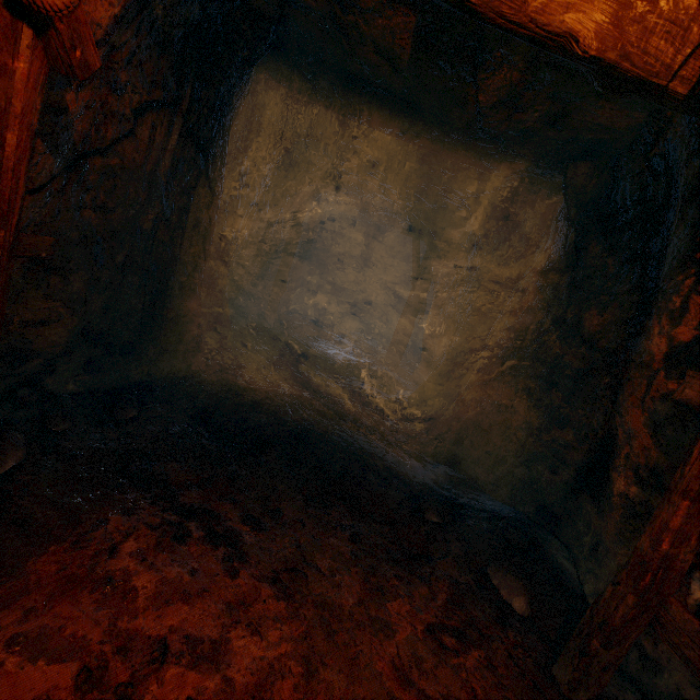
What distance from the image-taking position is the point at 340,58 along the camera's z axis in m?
4.06

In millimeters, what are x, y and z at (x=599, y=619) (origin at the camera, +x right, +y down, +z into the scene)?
(1628, 1756, 2279)

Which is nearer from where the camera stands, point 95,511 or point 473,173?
point 95,511

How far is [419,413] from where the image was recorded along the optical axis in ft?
23.5

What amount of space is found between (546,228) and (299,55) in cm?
456

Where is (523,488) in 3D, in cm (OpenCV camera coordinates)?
(222, 177, 448)

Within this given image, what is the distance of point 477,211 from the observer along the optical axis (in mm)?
7184

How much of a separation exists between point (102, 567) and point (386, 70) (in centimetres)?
511

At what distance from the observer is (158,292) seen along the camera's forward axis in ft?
15.2

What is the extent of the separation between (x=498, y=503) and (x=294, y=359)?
5.16 meters

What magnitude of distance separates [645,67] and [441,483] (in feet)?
14.9

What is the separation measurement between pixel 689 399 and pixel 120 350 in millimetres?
5502

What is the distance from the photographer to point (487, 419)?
5285mm

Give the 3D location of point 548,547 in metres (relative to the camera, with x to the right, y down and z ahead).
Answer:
(2.17, 2.16, 3.83)

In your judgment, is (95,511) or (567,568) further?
(567,568)

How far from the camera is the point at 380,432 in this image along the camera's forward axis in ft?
19.1

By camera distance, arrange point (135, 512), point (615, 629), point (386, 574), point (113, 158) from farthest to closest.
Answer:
1. point (113, 158)
2. point (386, 574)
3. point (135, 512)
4. point (615, 629)

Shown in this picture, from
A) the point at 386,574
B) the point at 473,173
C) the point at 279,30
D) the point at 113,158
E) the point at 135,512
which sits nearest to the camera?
the point at 135,512

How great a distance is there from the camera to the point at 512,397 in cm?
507

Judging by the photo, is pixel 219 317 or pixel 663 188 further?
pixel 219 317

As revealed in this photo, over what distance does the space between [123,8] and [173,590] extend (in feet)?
12.3

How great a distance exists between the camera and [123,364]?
4.39 m

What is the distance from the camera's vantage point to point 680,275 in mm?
2904
